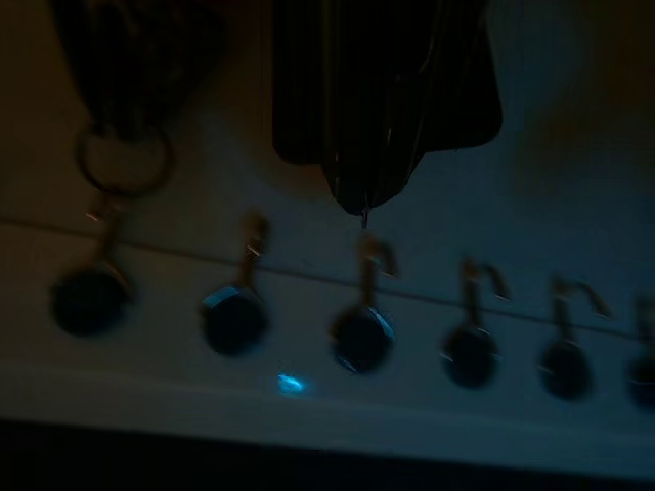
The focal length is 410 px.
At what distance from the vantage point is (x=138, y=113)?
112mm

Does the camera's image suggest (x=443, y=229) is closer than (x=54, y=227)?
No

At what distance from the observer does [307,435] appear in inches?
5.00

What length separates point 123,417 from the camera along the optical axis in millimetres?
117

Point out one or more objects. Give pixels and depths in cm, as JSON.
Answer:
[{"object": "keys", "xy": [118, 153], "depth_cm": 12.3}]

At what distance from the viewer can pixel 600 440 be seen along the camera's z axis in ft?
0.49

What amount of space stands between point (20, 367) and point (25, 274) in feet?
0.09

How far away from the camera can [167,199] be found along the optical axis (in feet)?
0.41

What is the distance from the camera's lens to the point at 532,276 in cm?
15.1

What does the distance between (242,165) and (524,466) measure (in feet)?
0.47

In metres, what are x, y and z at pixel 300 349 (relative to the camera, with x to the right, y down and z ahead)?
(-0.009, 0.030, 0.128)

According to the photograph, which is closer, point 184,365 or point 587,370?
point 184,365

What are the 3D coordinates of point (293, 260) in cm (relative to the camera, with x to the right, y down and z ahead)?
(-1.1, 0.2, 13.1)

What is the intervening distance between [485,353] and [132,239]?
12.0 centimetres

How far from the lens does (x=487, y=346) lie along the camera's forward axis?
5.51 inches

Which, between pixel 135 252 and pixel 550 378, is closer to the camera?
pixel 135 252

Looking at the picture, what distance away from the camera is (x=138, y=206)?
123 mm

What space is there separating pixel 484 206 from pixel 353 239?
53mm
